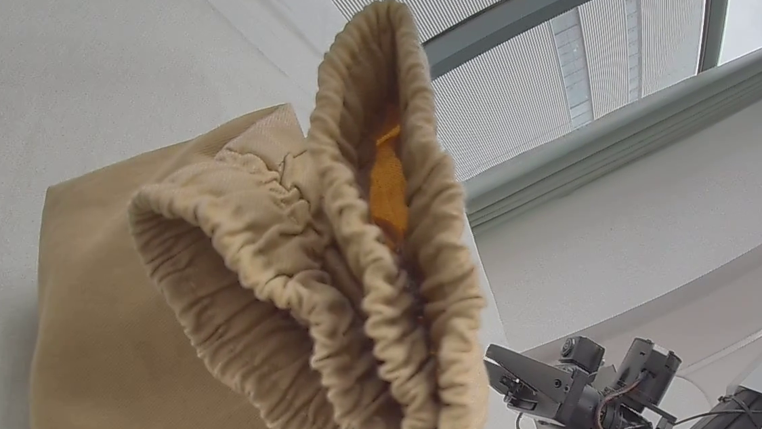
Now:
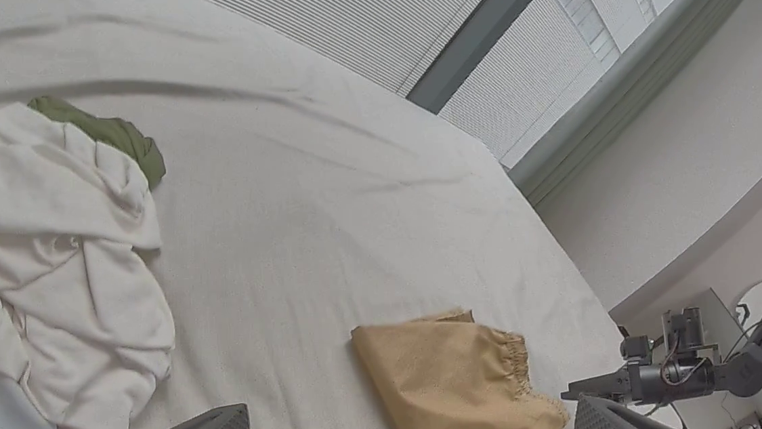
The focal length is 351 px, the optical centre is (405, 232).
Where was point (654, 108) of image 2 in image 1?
[613, 180]
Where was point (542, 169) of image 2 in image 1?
[487, 197]
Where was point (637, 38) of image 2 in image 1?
[619, 108]
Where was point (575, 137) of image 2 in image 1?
[529, 179]
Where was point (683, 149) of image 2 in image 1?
[627, 228]
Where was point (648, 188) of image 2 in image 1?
[581, 253]
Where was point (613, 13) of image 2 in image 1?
[612, 74]
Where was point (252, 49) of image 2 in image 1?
out of view
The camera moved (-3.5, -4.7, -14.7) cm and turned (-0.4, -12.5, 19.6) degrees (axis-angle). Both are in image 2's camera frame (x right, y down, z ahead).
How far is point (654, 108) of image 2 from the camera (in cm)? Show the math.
Match in image 1: (613, 180)
Lens distortion: too large to triangulate
Depth ≈ 170.3 cm
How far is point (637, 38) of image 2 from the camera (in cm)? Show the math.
Match in image 1: (619, 108)
Lens distortion: too large to triangulate
Depth ≈ 145.4 cm
